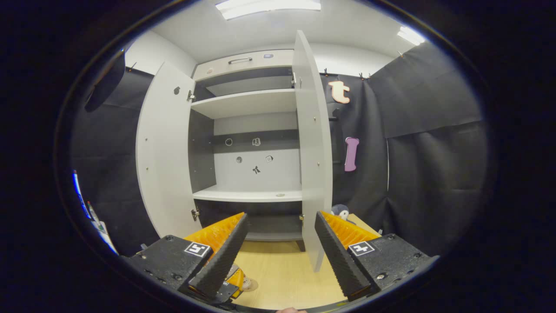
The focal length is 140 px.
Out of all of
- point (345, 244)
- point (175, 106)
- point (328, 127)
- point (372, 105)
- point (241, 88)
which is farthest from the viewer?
point (372, 105)

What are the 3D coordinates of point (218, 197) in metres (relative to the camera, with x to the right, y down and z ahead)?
(-0.255, 0.180, 0.528)

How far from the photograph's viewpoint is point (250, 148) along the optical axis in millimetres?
803

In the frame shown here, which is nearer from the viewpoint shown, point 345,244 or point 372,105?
point 345,244

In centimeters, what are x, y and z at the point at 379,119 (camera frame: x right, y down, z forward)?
(87.8, -39.9, 92.7)

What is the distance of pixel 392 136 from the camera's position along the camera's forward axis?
82.8cm

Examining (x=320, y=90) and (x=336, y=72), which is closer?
(x=320, y=90)

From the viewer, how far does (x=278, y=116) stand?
0.780 meters

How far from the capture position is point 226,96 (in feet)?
1.580

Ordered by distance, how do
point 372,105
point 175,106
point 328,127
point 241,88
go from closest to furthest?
1. point 328,127
2. point 175,106
3. point 241,88
4. point 372,105

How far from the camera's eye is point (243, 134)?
79.6 cm

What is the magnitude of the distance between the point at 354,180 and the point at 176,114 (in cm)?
124.9

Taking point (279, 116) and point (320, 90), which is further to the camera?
point (279, 116)

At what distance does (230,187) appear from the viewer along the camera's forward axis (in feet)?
2.413

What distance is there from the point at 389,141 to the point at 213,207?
1387 millimetres

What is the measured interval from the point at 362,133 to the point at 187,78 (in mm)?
1241

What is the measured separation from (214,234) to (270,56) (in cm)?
72.3

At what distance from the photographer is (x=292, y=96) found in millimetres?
524

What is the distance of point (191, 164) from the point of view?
545mm

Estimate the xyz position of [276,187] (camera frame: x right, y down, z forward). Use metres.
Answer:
(-0.012, 0.166, 0.734)

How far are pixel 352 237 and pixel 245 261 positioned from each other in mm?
708

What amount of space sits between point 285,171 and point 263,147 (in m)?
0.206

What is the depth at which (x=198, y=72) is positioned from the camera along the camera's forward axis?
1.542ft
